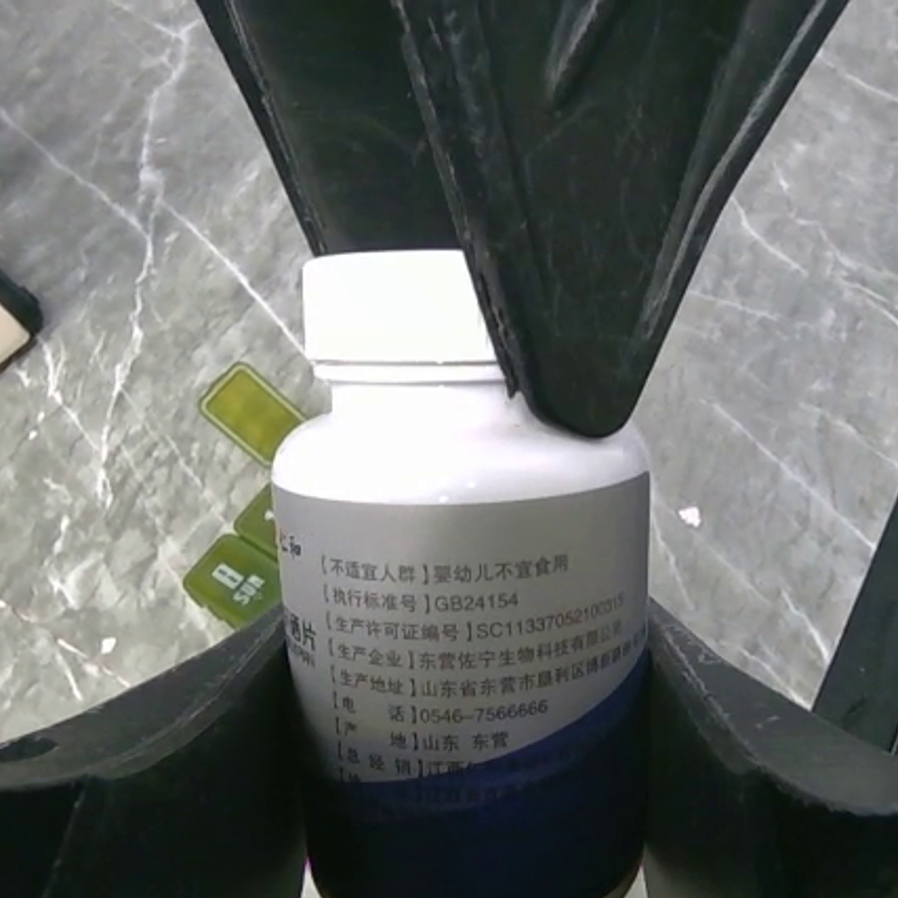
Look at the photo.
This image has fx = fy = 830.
the white cap at (377, 305) breadth ... 0.5 inches
distance between the white cap at (377, 305) and the white pill bottle at (465, 541) ... 1.1 inches
the white pill bottle at (465, 541) range from camera ... 3.5 inches
camera range to the white cap at (377, 305) ... 3.6 inches
